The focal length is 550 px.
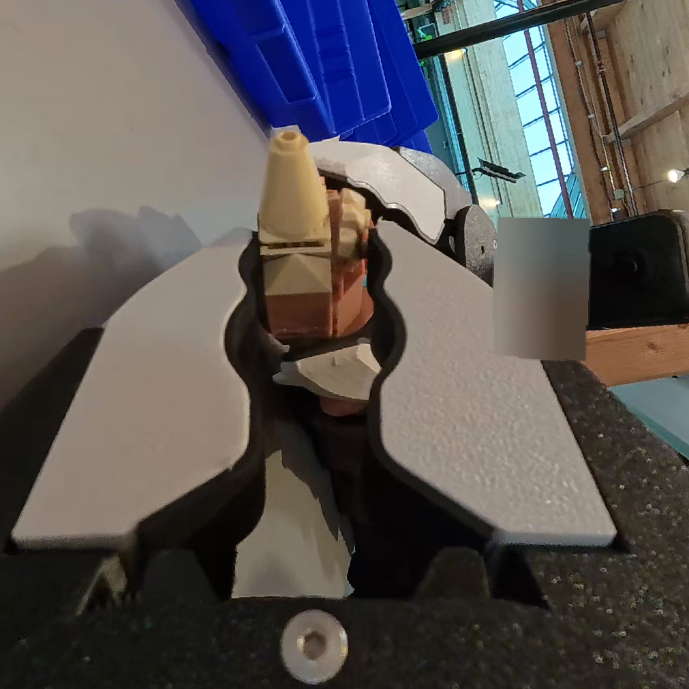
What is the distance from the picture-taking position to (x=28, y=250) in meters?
0.137

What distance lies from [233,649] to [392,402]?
0.127 ft

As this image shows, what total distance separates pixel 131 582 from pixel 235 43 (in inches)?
13.79

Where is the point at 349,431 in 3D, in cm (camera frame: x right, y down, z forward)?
(0.2, 4.7, 34.0)

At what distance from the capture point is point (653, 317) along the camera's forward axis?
0.221 metres

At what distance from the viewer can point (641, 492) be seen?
7.2 centimetres

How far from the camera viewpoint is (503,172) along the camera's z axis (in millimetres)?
4085

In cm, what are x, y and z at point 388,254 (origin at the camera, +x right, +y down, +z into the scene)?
(0.9, -2.0, 11.3)

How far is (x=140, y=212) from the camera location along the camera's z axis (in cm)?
20.1

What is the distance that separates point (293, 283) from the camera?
0.415 feet

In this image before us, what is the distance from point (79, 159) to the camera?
0.542 ft

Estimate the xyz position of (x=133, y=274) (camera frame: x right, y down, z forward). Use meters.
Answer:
(-0.075, -0.027, 0.189)

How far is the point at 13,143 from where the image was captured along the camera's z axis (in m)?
0.137

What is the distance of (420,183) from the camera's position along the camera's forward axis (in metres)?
0.211
